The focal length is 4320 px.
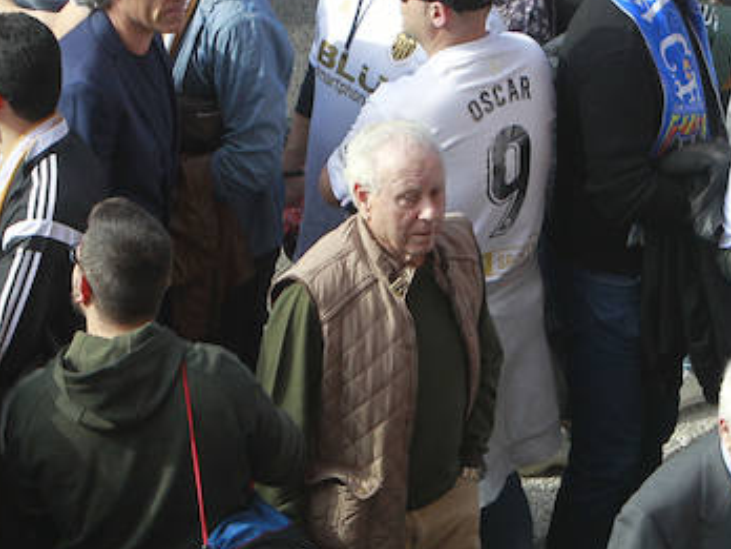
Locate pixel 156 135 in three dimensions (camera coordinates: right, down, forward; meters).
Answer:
(-0.53, -0.35, 11.01)

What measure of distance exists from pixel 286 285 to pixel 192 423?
104 cm

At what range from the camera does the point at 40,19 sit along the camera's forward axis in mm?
10796

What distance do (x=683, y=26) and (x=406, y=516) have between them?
5.83 feet

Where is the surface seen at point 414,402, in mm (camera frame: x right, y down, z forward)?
(117, 303, 10232)

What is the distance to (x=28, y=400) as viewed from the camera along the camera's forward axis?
912 cm

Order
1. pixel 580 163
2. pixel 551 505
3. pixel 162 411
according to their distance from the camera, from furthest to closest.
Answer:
pixel 551 505 → pixel 580 163 → pixel 162 411

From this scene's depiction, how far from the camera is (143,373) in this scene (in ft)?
29.2

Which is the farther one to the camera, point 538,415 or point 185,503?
point 538,415

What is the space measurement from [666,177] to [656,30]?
394 mm

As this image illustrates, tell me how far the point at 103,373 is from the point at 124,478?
28 centimetres

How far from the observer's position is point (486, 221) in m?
11.2

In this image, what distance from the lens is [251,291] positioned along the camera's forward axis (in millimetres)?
12215

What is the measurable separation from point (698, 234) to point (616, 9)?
2.06ft

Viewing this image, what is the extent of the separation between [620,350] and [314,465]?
190 cm

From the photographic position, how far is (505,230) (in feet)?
37.1

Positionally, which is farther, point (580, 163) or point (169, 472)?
point (580, 163)

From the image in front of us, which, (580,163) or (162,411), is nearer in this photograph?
(162,411)

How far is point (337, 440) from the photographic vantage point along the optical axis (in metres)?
10.1

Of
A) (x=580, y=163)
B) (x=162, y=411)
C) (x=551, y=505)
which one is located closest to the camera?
(x=162, y=411)

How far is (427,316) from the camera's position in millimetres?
10249

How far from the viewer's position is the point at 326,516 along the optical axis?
33.4ft

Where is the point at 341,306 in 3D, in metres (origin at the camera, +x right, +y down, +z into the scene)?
(-0.06, 0.07, 9.92)
